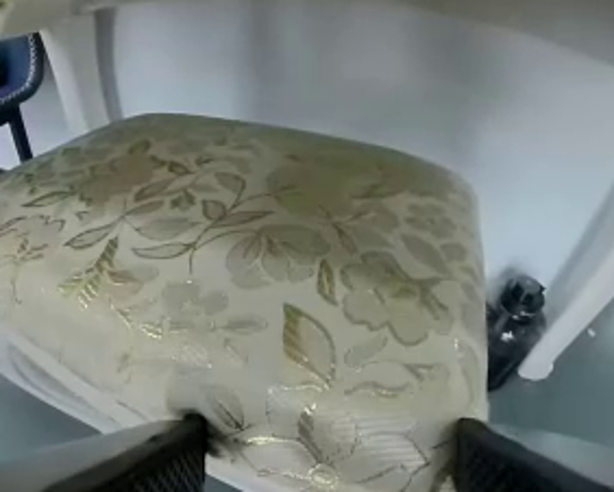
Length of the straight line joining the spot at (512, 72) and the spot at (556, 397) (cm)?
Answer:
Looks like 56.5 centimetres.
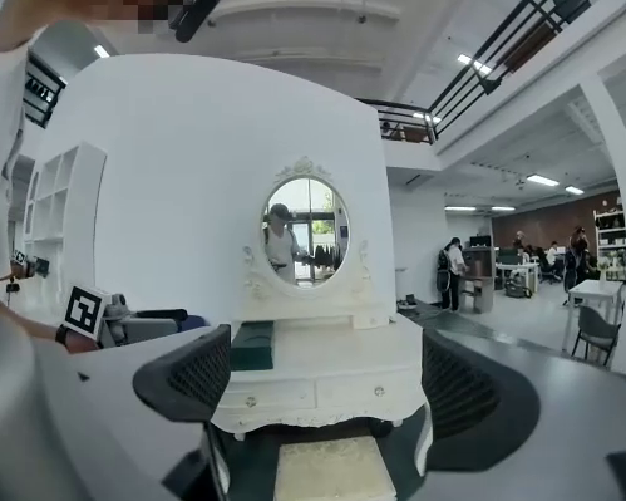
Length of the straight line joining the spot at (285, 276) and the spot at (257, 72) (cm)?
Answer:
Looks like 130.8 centimetres.
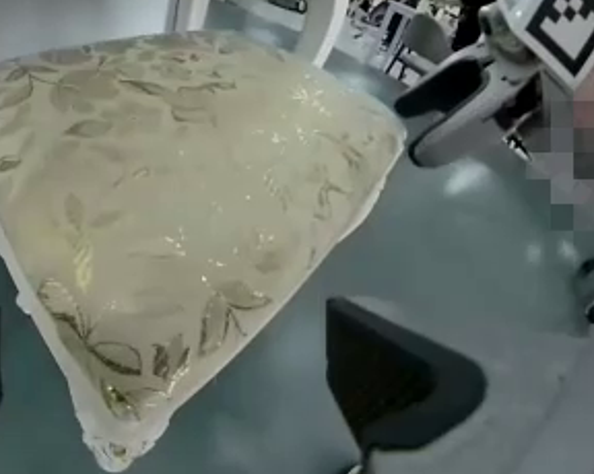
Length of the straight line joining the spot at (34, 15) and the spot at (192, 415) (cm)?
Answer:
Looks like 78.4 centimetres.
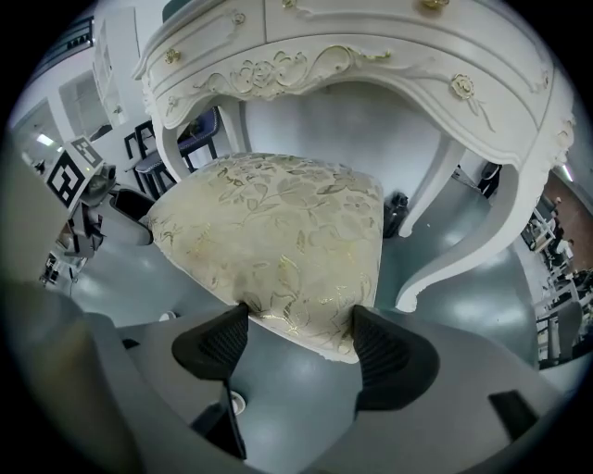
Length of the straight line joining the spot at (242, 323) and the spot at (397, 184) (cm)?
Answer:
Looks like 70.8 centimetres.
